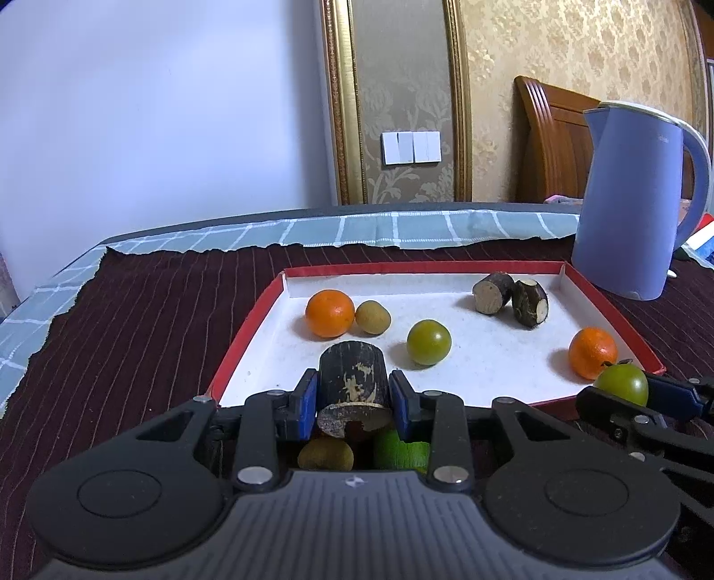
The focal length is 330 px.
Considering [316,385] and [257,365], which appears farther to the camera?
[257,365]

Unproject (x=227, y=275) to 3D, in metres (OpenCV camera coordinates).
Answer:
(-0.165, -0.028, 0.416)

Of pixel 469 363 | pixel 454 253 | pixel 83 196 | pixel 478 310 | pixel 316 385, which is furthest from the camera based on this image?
pixel 83 196

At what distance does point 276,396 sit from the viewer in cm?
10.6

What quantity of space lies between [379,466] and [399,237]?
385 mm

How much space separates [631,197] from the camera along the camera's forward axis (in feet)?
0.88

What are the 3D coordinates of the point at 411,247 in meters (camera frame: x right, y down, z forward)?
(0.080, -0.070, 0.464)

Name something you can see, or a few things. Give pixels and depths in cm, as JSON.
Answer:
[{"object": "small tan fruit", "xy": [373, 318], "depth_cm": 27.9}, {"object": "red-rimmed tray", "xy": [250, 321], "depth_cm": 26.5}, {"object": "dark sugarcane stub", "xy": [353, 375], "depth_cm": 13.5}, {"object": "dark striped cloth", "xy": [134, 321], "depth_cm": 33.7}, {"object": "orange", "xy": [329, 312], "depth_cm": 27.6}]

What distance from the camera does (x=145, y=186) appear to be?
2.639 ft

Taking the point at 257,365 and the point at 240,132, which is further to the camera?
the point at 240,132

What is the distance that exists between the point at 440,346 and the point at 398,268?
118 mm

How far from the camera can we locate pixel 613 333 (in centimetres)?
23.0

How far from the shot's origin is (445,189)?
3.037ft

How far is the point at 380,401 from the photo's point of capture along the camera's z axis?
13.0cm

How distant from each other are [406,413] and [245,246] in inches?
17.40

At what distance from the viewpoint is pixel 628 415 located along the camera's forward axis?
99 millimetres

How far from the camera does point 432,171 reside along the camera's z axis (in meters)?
0.89

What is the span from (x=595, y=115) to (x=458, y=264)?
0.26 metres
